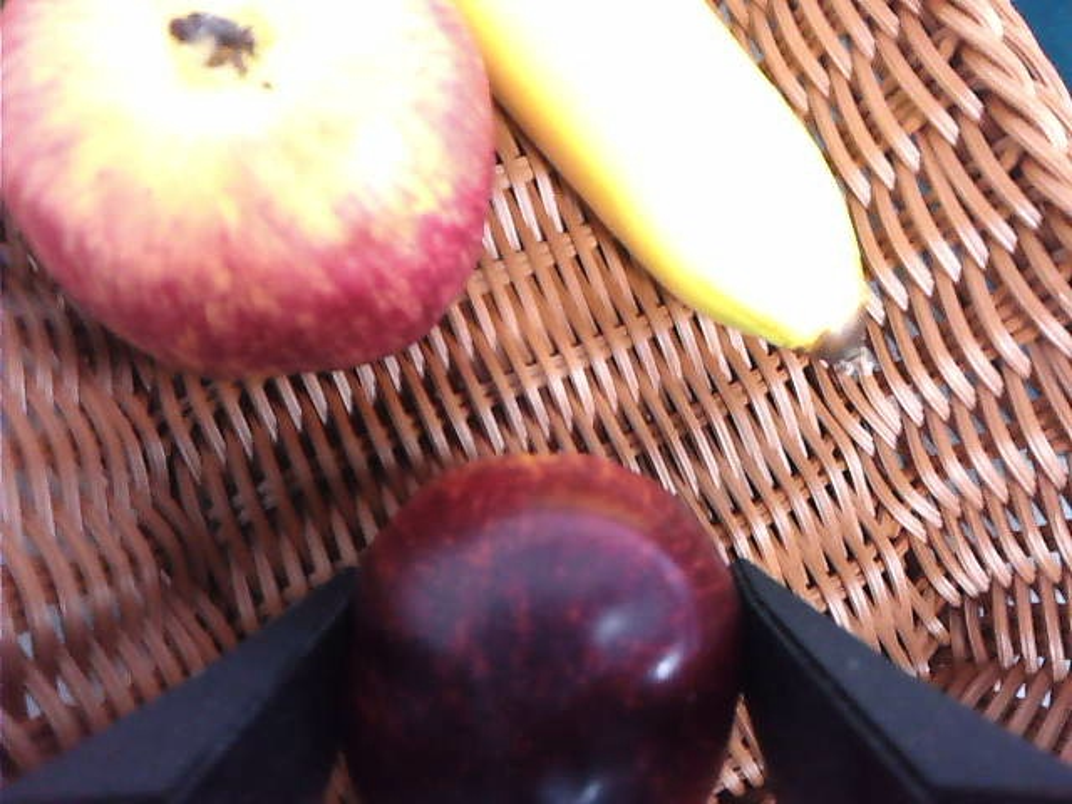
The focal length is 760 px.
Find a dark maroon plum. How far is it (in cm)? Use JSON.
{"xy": [545, 645], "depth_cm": 9.0}
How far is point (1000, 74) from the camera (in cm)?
12.2
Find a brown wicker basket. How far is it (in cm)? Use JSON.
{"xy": [176, 506], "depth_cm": 14.4}
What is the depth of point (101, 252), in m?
0.10
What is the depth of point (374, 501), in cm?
15.2
